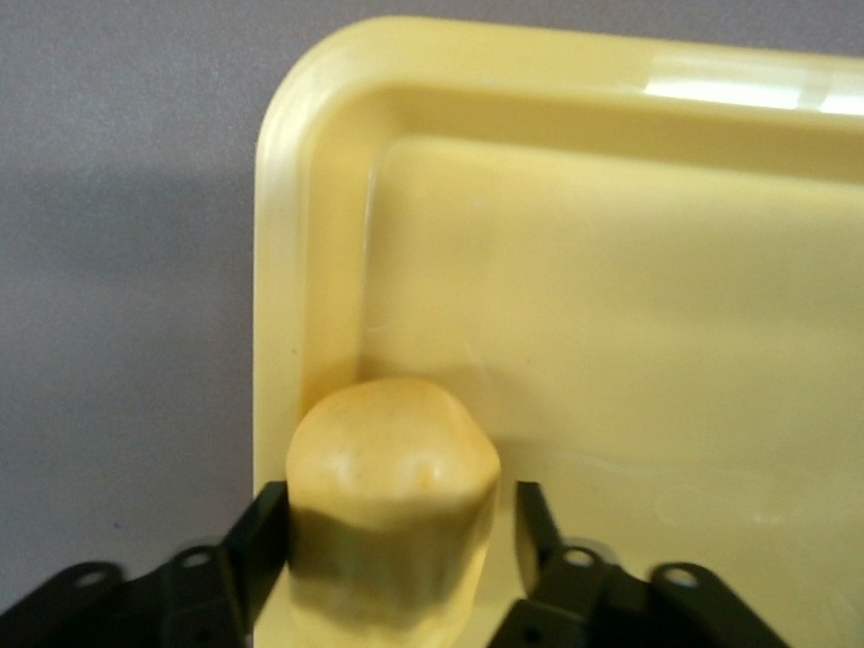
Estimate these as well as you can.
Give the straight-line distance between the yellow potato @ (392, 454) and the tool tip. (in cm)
~4.1 centimetres
